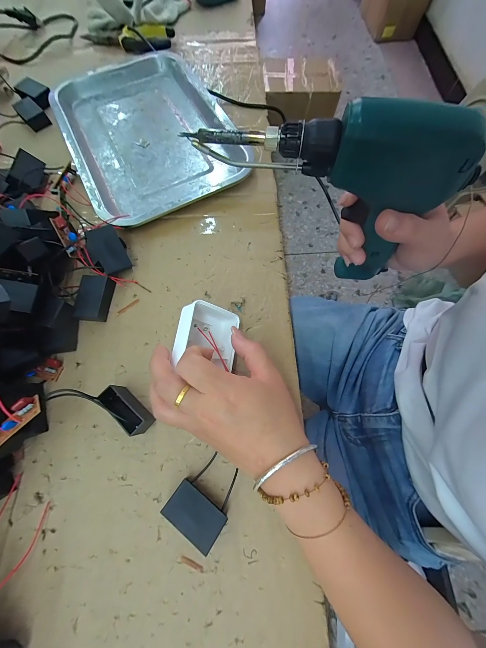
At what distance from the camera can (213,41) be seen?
1.419ft

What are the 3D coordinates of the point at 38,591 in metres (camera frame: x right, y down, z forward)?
(-0.164, 0.215, 0.194)

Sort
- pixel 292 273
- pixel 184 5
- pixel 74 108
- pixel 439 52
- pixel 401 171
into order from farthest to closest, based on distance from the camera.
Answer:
pixel 439 52 → pixel 292 273 → pixel 184 5 → pixel 74 108 → pixel 401 171

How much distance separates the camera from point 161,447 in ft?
0.740

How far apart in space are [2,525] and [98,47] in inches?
27.72

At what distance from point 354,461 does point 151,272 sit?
37.1cm

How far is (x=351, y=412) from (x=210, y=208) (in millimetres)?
345

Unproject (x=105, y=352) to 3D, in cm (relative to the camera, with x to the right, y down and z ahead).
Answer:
(-14.5, 3.0, 25.6)

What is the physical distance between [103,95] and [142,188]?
8.60 inches

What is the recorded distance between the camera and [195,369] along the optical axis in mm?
171

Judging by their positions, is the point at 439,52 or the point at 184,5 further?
the point at 439,52

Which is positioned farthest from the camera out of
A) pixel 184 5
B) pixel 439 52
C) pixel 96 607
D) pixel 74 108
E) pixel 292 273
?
pixel 439 52

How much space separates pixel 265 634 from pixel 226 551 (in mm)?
58

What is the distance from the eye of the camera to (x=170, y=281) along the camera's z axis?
0.917ft

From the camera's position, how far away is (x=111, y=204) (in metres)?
0.309

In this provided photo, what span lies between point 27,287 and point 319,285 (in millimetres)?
1104

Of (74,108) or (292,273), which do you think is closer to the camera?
(74,108)

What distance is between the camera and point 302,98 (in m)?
1.255

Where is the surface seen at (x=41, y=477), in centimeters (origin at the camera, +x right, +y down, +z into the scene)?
(-18.3, 14.0, 22.0)

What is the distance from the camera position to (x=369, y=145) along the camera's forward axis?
0.458ft

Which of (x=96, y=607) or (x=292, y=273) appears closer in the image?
(x=96, y=607)

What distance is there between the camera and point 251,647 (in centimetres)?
18.1

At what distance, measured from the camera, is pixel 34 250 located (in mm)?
234
